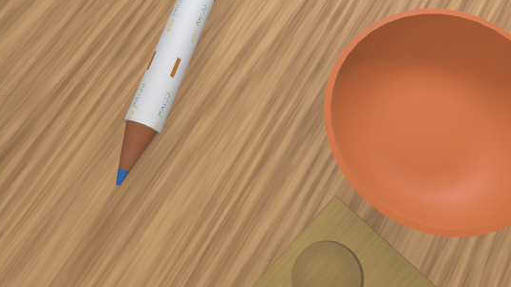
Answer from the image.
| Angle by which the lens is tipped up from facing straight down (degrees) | 17° |
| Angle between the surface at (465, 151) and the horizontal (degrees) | 0° |
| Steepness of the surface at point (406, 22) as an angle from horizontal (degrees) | 72° |
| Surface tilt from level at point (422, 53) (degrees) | 38° |
